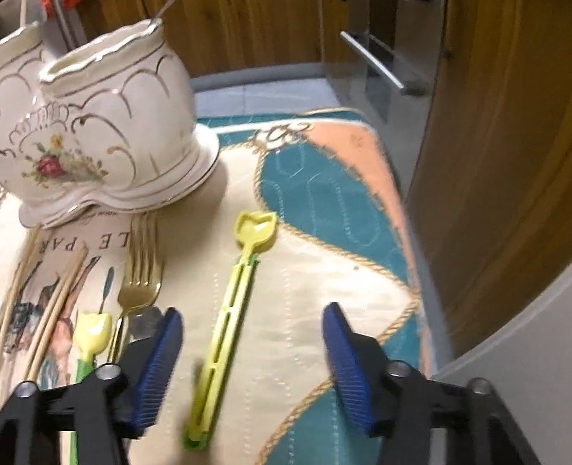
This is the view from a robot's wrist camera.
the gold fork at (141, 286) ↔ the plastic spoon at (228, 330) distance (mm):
63
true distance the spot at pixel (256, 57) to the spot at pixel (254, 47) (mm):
58
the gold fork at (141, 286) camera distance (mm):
159
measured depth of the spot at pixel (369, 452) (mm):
99
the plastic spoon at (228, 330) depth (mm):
138
